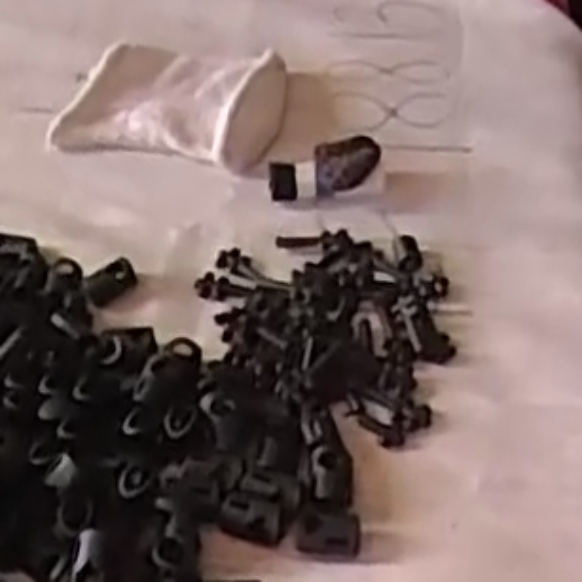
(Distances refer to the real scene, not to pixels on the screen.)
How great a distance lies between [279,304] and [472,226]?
8.4 cm

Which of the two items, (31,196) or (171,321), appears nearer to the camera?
(171,321)

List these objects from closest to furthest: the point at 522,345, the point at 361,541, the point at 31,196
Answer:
the point at 361,541
the point at 522,345
the point at 31,196

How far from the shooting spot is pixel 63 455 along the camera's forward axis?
1.187 feet

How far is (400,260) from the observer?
0.438 m

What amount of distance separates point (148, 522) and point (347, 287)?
12.0 centimetres

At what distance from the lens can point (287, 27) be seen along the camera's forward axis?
0.546 meters

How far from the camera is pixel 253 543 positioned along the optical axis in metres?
0.363

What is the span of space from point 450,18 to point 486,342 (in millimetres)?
173

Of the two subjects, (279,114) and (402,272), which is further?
(279,114)

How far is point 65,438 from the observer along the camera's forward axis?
0.376 metres

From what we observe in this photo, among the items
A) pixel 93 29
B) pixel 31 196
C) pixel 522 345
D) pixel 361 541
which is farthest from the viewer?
pixel 93 29

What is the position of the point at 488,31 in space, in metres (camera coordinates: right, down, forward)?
(0.087, -0.115, 0.516)

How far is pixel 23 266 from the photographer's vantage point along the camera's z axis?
1.453 feet

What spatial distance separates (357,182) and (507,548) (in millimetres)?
164

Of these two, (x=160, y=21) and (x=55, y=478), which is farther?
(x=160, y=21)

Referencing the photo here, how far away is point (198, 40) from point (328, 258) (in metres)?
0.178

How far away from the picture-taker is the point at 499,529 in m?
0.362

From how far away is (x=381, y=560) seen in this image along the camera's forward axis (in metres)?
0.356

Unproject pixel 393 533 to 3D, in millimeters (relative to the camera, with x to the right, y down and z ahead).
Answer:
(31, 74, 363)

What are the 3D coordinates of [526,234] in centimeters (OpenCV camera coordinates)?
(8.9, -2.2, 44.6)

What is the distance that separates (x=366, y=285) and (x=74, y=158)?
0.150 m

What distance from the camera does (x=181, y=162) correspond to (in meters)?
0.494
